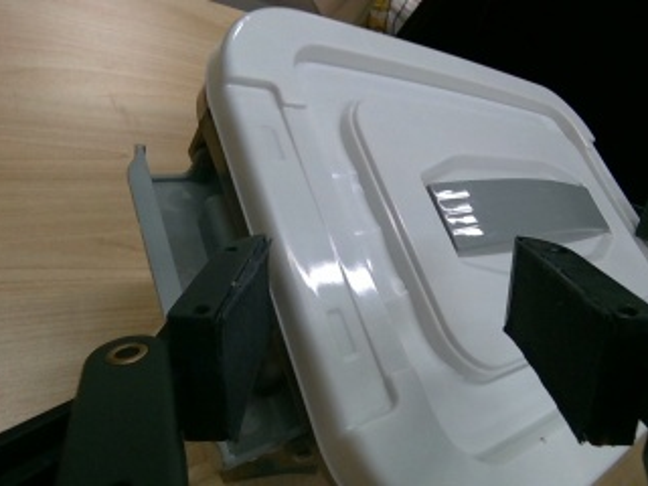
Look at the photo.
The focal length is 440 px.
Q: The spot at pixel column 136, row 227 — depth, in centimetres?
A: 24
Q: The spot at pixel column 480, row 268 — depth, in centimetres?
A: 16
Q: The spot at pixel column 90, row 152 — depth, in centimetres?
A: 25
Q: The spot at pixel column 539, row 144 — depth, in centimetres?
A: 23
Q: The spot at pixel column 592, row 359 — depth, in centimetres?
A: 7
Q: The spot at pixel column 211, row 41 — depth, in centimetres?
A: 37
